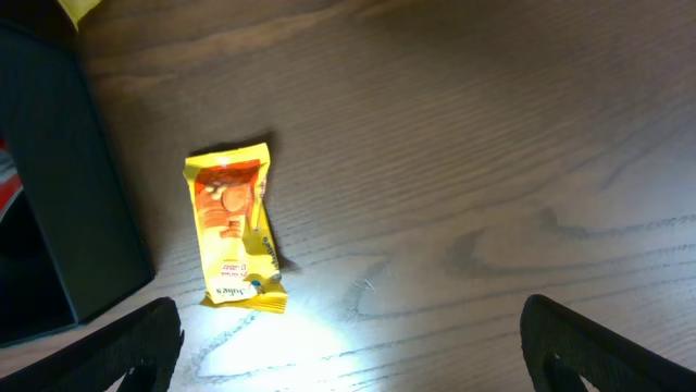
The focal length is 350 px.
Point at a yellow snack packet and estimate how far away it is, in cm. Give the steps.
Position in the image: (225, 174)
Endpoints: (225, 151), (244, 307)
Size in the image = √((244 − 225)² + (307 − 151)²) = 157 px
True size ≈ 11.2 cm
Distance = focal length × true size / size in the image = 350 × 11.2 / 157 = 25.0 cm
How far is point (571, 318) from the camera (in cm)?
7.7
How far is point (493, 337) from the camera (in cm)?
28.6
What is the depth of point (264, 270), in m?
0.25
